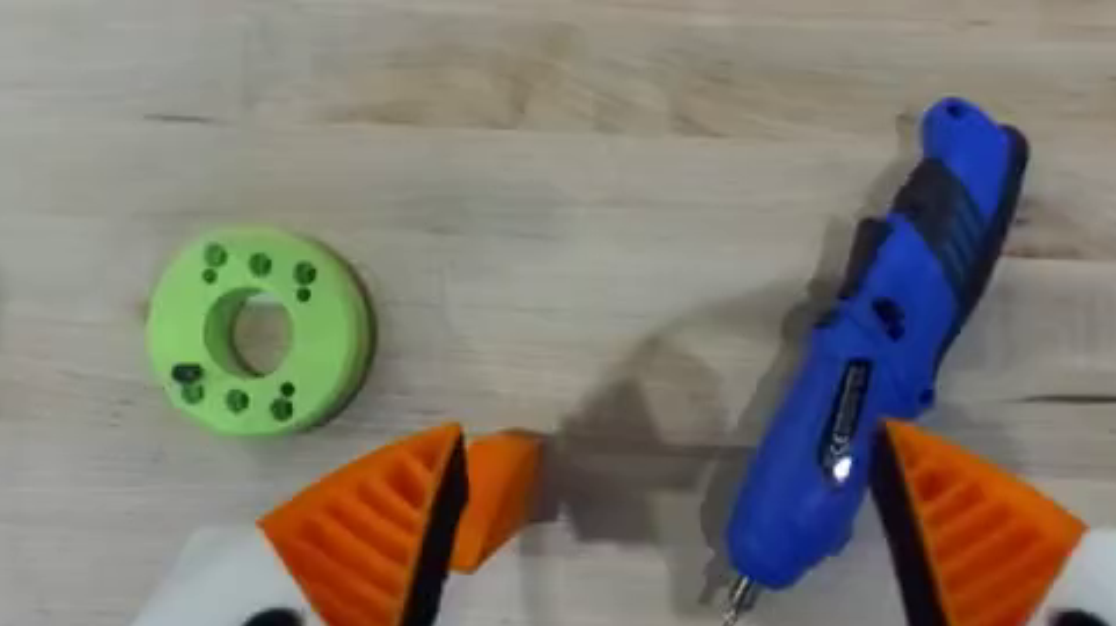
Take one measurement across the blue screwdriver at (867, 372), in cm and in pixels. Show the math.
Actual size ≈ 19.8 cm
Opposite edges: (768, 588), (986, 117)
Size in pixels = sqrt((986 - 768)^2 + (588 - 117)^2) = 519 px
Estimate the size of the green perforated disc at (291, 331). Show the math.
Actual size ≈ 9.0 cm
Opposite edges: (149, 331), (370, 331)
Size in pixels = 370 - 149 = 221 px
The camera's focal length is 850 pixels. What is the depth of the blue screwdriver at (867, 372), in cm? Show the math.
Distance from the camera = focal length * actual size / size in pixels = 850 * 19.8 / 519 = 32.4 cm
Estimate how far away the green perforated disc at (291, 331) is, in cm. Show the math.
Distance from the camera = focal length * actual size / size in pixels = 850 * 9.0 / 221 = 34.6 cm
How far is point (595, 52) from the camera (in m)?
0.361
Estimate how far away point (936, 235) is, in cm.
32.2
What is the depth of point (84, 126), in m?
0.371
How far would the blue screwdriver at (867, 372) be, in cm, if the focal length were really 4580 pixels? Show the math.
Distance from the camera = focal length * actual size / size in pixels = 4580 * 19.8 / 519 = 174.7 cm
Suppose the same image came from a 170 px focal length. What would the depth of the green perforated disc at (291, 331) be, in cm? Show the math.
Distance from the camera = focal length * actual size / size in pixels = 170 * 9.0 / 221 = 6.9 cm
